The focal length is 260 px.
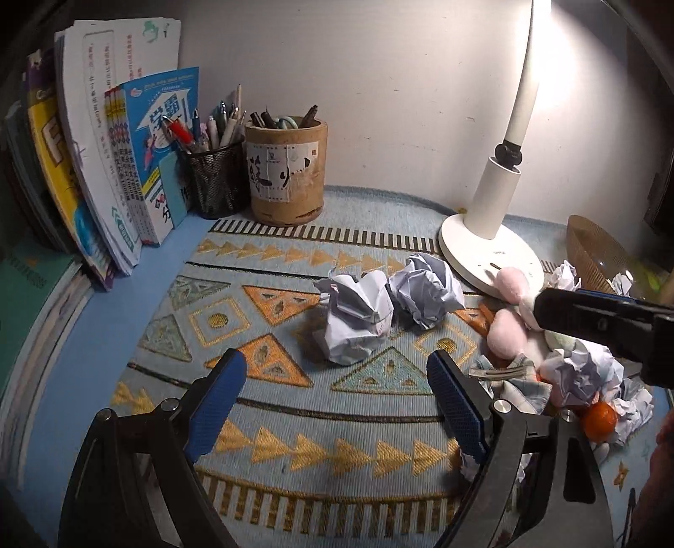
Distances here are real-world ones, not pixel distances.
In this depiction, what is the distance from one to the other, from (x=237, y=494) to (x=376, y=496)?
0.090 meters

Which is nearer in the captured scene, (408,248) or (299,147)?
(299,147)

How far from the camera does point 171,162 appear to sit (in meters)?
0.257

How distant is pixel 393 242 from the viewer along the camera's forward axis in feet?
0.986

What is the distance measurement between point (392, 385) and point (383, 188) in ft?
0.914

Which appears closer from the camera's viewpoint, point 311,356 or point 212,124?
point 311,356

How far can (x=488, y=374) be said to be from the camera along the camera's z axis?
0.164 metres

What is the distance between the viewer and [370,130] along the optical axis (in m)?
0.297

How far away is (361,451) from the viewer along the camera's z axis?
14.5 cm

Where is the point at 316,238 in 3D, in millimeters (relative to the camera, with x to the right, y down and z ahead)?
(-20, -50, 297)

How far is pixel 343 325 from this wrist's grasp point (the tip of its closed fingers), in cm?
4.1

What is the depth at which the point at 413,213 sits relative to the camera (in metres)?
0.347

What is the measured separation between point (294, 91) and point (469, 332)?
1.138ft

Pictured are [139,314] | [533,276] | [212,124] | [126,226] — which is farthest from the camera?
[212,124]

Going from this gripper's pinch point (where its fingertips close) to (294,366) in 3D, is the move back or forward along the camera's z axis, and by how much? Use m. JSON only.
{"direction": "forward", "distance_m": 0.057}

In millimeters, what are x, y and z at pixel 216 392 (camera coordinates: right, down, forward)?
(-43, 40, 81)

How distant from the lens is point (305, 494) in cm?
12.1

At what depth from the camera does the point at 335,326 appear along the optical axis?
0.556 feet

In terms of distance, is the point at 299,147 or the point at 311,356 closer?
the point at 311,356

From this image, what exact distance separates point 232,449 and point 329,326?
0.362ft

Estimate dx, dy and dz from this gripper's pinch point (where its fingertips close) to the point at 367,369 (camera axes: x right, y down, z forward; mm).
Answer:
(26, 33, 59)

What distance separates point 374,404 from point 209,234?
0.875 feet

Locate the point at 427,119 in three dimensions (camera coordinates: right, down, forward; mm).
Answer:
(122, -212, 274)

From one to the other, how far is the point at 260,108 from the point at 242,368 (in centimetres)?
33.0

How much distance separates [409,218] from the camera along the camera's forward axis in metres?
0.339

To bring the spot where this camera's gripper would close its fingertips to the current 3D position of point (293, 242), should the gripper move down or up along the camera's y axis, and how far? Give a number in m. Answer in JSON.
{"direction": "up", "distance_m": 0.079}

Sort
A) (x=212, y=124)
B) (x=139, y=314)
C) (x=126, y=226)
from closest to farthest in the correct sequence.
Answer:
(x=139, y=314) → (x=126, y=226) → (x=212, y=124)
